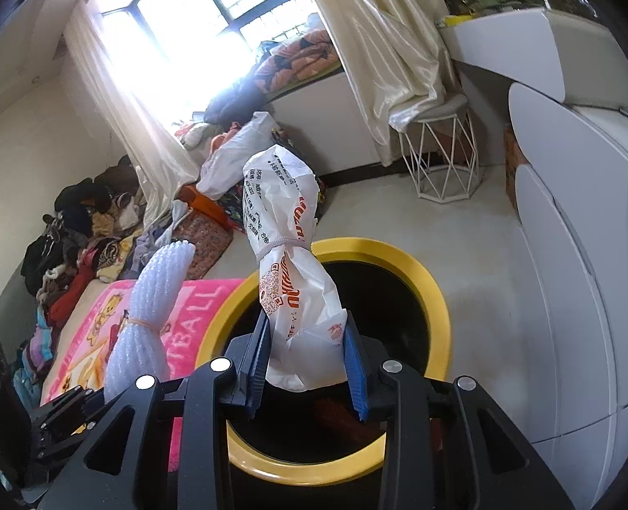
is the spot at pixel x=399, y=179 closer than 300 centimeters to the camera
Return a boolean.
True
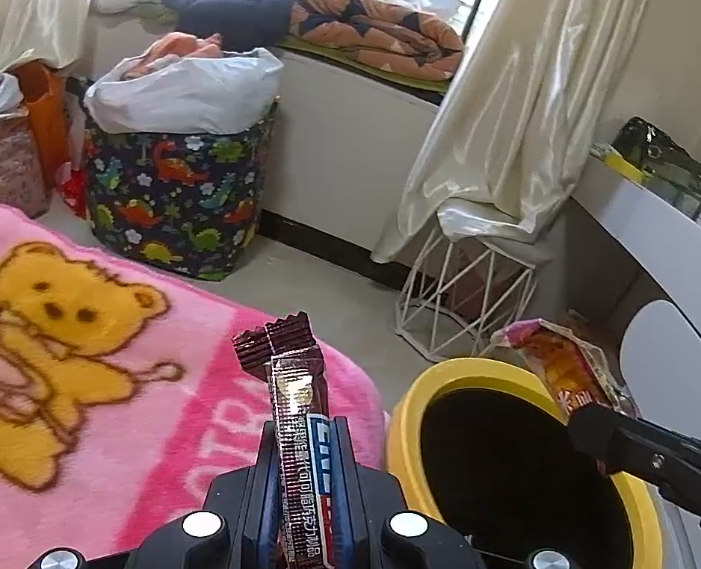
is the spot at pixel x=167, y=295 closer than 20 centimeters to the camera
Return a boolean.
False
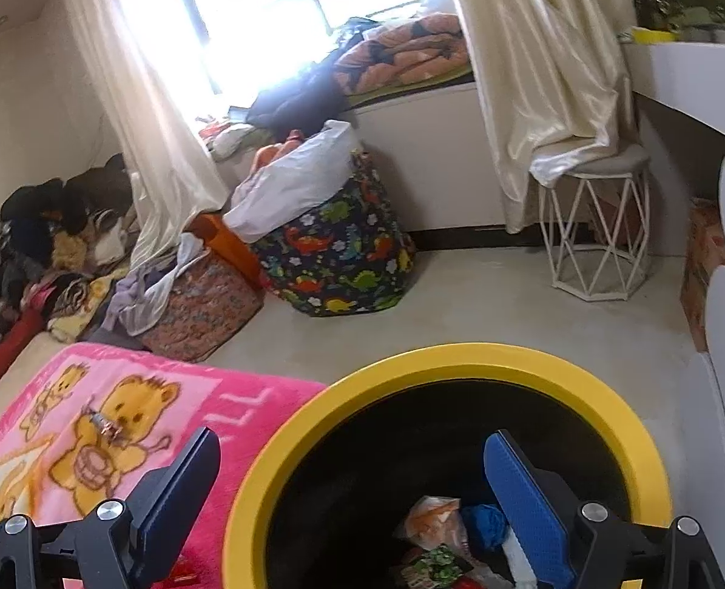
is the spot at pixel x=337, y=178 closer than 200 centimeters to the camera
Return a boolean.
True
